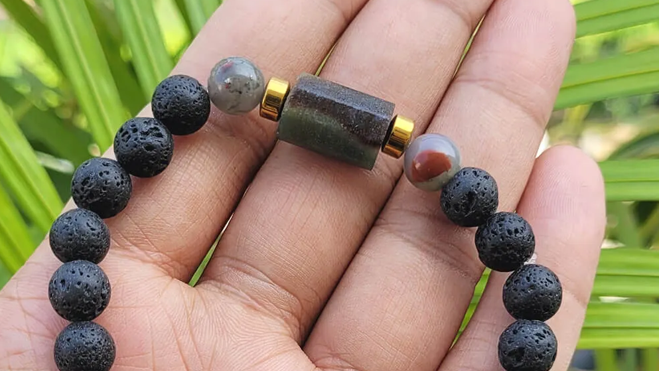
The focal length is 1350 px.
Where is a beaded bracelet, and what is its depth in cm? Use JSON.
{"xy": [343, 141], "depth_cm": 18.4}
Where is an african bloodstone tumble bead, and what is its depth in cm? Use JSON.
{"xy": [335, 120], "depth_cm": 18.2}
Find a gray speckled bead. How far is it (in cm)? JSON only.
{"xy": [431, 162], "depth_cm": 18.6}
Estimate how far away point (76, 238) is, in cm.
17.7
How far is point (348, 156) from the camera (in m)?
0.187
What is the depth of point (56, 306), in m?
0.173
